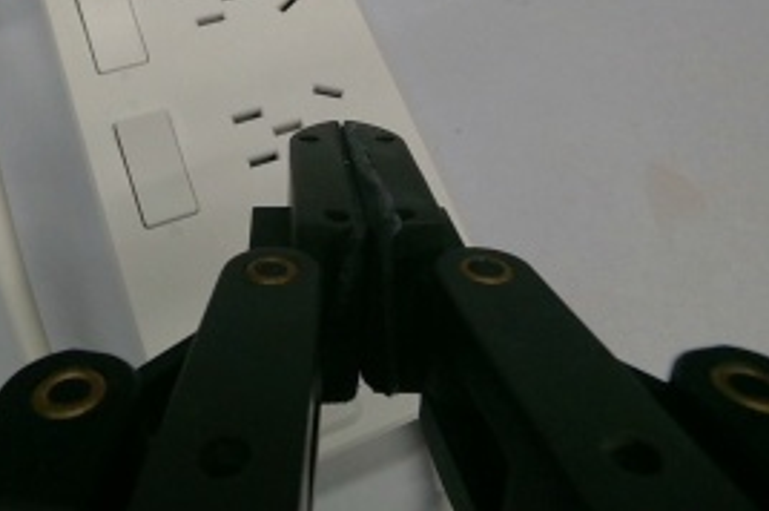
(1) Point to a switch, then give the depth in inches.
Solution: x=156, y=167, 6 inches
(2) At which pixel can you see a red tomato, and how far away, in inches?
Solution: Not in frame.
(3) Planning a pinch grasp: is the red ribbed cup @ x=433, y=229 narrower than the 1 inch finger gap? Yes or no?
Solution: Not in the image.
